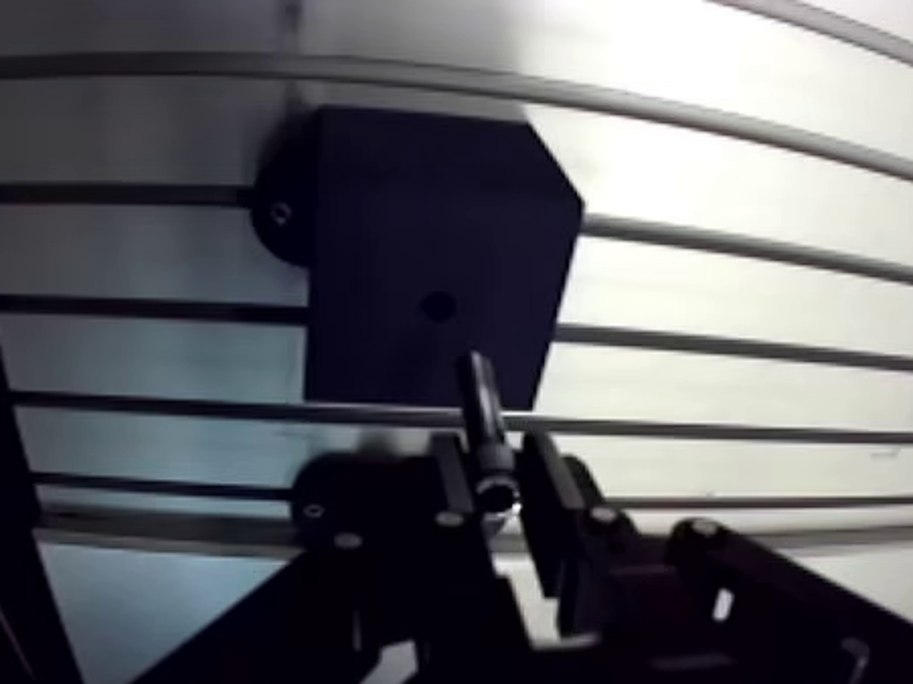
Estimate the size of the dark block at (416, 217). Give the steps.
Real size ≈ 9.5 cm
Edge pixels: (406, 403), (422, 114)
Size in pixels = √((422 − 406)² + (403 − 114)²) = 289 px
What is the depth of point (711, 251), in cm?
29.0
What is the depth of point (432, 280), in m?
0.217
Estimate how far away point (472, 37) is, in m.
0.238
